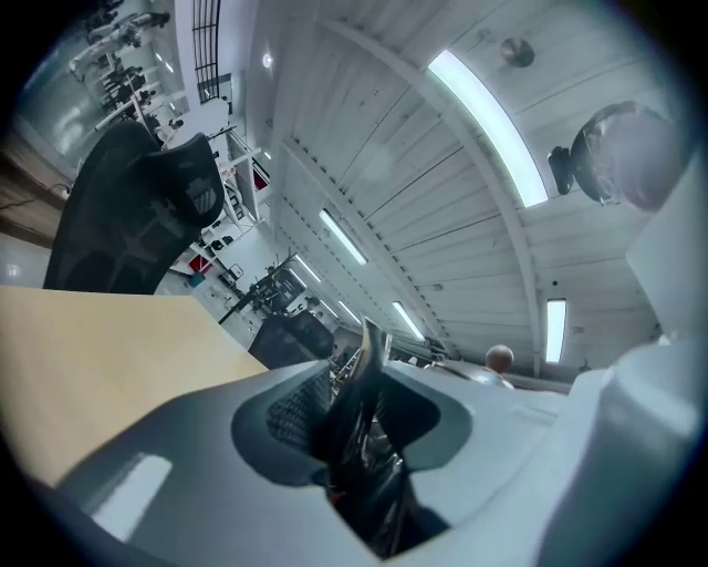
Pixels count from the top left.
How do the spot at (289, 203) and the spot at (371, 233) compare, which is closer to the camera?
Between the spot at (289, 203) and the spot at (371, 233), the lens is nearest to the spot at (371, 233).

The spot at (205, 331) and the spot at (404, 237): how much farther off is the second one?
Measured from the camera, the spot at (404, 237) sits behind the spot at (205, 331) by 4.4 feet.

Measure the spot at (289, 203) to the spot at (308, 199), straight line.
The straight-line distance between the spot at (289, 203) and the spot at (308, 199) is 2.3 feet.

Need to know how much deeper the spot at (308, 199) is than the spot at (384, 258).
From the viewpoint, the spot at (308, 199) is farther than the spot at (384, 258) by approximately 1.3 feet.

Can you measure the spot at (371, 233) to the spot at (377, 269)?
Between the spot at (371, 233) and the spot at (377, 269), the distance is 2.4 feet.

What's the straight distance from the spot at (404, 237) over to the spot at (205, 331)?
The direct distance between the spot at (404, 237) and the spot at (205, 331) works out to 5.9 feet.

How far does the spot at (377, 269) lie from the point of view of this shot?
The spot at (377, 269) sits 8.5 feet from the camera.

